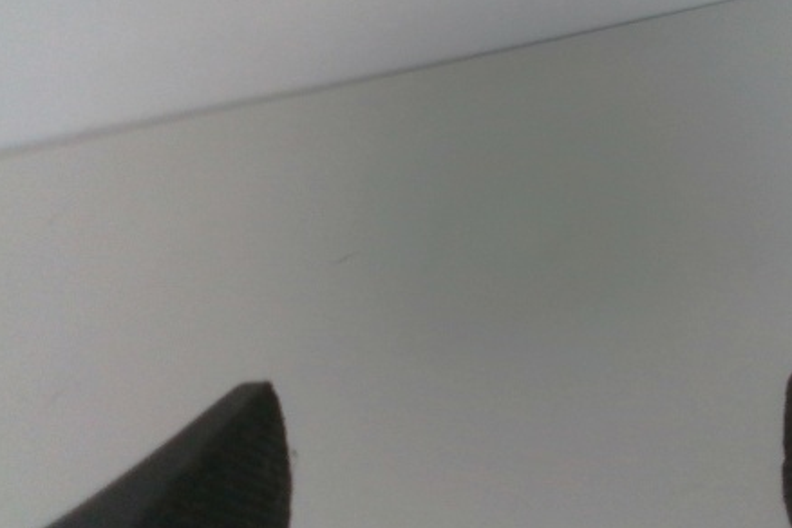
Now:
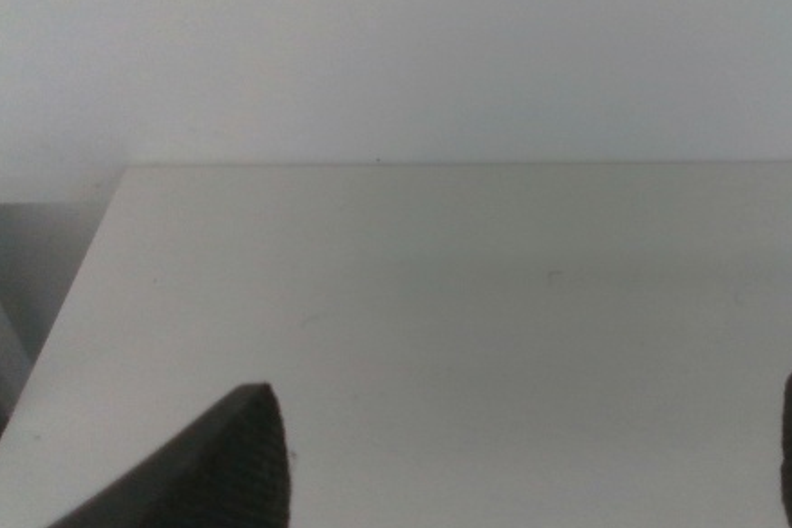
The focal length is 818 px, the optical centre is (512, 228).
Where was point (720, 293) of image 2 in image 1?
[510, 230]
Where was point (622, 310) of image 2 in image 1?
[403, 281]
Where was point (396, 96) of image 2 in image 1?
[56, 52]
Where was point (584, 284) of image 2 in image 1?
[355, 255]
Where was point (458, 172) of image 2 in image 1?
[178, 115]
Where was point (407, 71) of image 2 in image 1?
[57, 21]
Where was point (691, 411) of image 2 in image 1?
[491, 403]
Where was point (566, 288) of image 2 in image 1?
[335, 267]
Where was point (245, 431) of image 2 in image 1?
on the gripper
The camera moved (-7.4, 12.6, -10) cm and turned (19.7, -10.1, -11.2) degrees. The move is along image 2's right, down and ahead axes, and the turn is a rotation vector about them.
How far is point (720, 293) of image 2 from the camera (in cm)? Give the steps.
Match in image 1: (510, 230)
Lens distortion: small
With the camera's turn undone = (510, 230) rotated by (-19.7, 10.1, 11.2) degrees = (631, 539)
Parallax in y = 539 - 293 = 246 px
Pixels from centre = 539 - 228 = 311 px
Depth = (focal length × move down - pixels from centre × move ahead) / parallax = (818 × 12.6 - 311 × (-10)) / 246 = (10306.8 - (-3110)) / 246 = 13416.8 / 246 = 54.5 cm
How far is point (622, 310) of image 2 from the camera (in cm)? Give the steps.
Match in image 1: (403, 281)
Lens distortion: small
With the camera's turn undone = (403, 281) rotated by (-19.7, 10.1, 11.2) degrees = (507, 569)
Parallax in y = 569 - 310 = 259 px
Pixels from centre = 569 - 228 = 341 px
Depth = (focal length × move down - pixels from centre × move ahead) / parallax = (818 × 12.6 - 341 × (-10)) / 259 = (10306.8 - (-3410)) / 259 = 13716.8 / 259 = 53.0 cm
